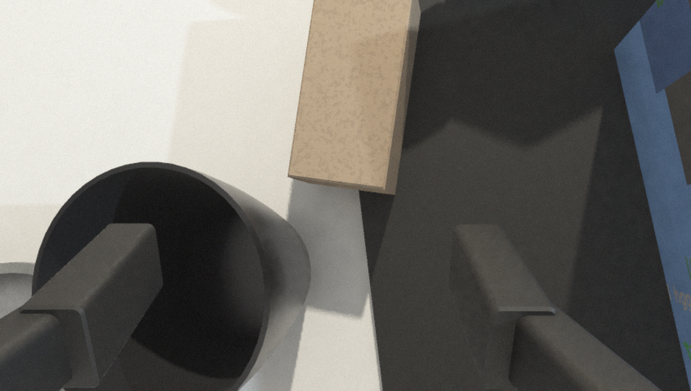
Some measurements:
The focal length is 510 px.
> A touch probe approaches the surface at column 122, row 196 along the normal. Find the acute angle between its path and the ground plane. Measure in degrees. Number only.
6
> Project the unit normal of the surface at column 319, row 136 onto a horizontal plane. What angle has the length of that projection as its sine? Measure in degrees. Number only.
0
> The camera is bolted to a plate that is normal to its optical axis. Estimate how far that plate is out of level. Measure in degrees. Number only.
13
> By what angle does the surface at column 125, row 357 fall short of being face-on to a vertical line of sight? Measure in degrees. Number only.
83
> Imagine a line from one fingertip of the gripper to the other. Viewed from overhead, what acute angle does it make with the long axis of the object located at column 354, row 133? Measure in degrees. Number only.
82
